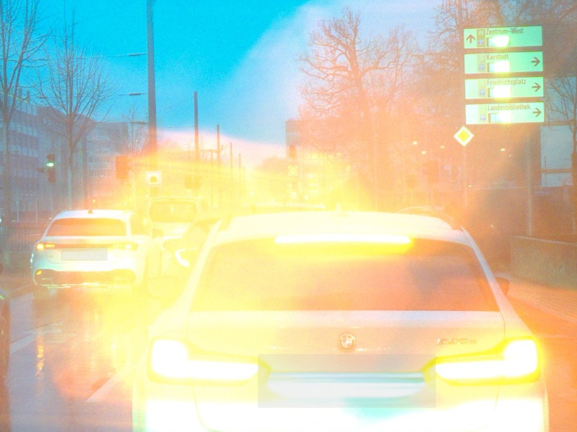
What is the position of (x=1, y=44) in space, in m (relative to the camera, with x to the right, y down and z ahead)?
(-6.02, -3.59, 33.74)

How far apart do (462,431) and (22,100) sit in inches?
1142

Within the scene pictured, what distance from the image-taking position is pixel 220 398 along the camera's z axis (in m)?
6.34

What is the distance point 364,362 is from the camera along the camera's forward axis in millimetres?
6328

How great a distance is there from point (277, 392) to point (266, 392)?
46 millimetres

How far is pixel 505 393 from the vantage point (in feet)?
20.8

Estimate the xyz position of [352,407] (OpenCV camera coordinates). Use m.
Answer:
(0.26, 0.76, 6.35)

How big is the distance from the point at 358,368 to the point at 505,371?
0.59 m

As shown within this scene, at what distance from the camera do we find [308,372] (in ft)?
20.8

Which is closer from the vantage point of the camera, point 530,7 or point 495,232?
point 495,232

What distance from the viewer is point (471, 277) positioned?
6406 mm

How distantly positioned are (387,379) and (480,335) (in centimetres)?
41

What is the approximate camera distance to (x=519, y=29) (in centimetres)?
3570

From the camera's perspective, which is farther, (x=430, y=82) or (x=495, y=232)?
(x=430, y=82)

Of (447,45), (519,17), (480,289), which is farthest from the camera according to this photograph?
(519,17)

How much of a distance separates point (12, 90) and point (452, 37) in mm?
13885

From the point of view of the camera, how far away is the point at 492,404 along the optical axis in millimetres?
6337

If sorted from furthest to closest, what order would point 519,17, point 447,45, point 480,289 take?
1. point 519,17
2. point 447,45
3. point 480,289

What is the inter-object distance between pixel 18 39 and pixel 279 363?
28907 mm

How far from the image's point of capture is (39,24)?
3425 cm

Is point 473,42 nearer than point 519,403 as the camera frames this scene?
No

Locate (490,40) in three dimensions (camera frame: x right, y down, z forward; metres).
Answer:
(4.52, -3.91, 35.80)

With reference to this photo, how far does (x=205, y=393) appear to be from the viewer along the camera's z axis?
6.37 m
